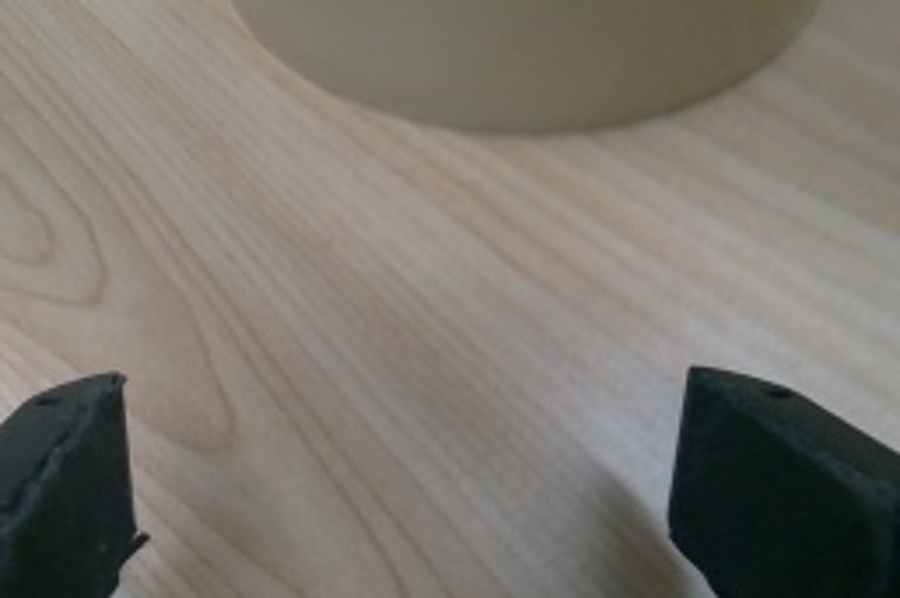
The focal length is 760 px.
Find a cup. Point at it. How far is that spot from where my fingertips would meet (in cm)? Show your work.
Where the fingertips would meet: at (398, 404), depth ~ 11.2 cm
Cup: at (481, 36), depth ~ 12.3 cm
Ahead = object depth - fingertip depth = 12.3 - 11.2 = 1.1 cm
Right of the fingertips ~ 1.4 cm
Down from the fingertips ~ -5.9 cm
Distance = sqrt(ahead**2 + right**2 + down**2) = sqrt(1.1**2 + 1.4**2 + (-5.9)**2) = 6.2 cm
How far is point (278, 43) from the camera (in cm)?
15.0
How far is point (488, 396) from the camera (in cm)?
11.8
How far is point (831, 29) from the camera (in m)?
0.148
